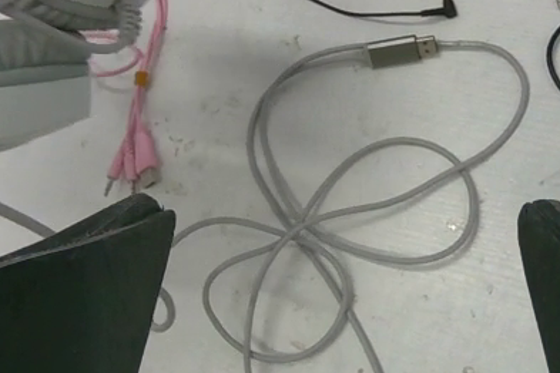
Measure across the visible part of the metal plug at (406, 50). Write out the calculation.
Physical size ≈ 4.7 cm
Endpoints: (368, 57), (438, 45)
Size in the image = √((438 - 368)² + (57 - 45)²) = 71 px
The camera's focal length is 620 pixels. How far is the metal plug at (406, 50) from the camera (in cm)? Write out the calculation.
Depth = focal length × physical size / size in the image = 620 × 4.7 / 71 = 41.0 cm
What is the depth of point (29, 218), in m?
0.474
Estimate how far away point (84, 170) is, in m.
0.480
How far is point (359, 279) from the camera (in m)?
0.378
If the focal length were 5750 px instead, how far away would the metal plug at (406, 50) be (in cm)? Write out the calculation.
Depth = focal length × physical size / size in the image = 5750 × 4.7 / 71 = 380.6 cm
